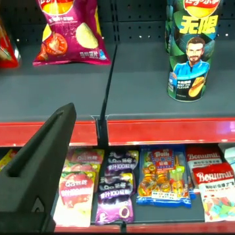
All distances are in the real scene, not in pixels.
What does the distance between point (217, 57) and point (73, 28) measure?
31.2cm

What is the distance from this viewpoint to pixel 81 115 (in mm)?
338

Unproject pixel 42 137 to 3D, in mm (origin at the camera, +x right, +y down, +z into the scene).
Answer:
(-33, 9, 99)

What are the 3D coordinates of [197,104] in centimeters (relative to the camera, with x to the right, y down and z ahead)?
(13.0, -2.1, 33.9)

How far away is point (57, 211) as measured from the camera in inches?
24.64

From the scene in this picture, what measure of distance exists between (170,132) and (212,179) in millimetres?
394

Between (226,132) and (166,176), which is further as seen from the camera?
(166,176)

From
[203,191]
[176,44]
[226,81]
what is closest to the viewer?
[176,44]

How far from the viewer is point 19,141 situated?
0.356 meters

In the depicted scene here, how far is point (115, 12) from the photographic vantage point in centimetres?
50.6

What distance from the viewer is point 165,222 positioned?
58.1 cm

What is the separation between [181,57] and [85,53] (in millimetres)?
222

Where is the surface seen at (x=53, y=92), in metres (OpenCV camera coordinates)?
(-0.113, -0.044, 0.402)

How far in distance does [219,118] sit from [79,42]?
0.988 ft

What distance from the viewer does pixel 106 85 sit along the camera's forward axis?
15.92 inches

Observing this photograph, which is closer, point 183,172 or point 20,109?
point 20,109

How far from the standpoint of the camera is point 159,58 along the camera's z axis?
47.3cm

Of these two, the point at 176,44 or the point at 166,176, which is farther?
the point at 166,176

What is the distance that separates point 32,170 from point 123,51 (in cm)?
46.5

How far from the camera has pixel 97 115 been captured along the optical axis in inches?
13.19

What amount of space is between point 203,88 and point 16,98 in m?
0.322

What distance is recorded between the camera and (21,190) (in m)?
0.074

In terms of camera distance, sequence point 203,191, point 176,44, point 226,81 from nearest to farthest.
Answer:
point 176,44 → point 226,81 → point 203,191
